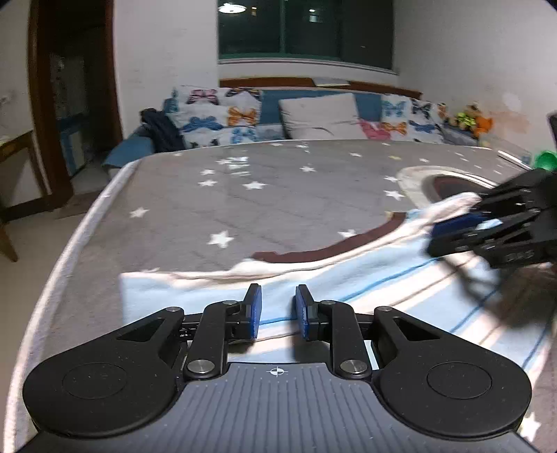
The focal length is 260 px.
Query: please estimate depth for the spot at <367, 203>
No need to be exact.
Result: approximately 12 inches
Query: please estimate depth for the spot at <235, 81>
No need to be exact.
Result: approximately 71 inches
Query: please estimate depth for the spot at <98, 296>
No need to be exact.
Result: approximately 7 inches
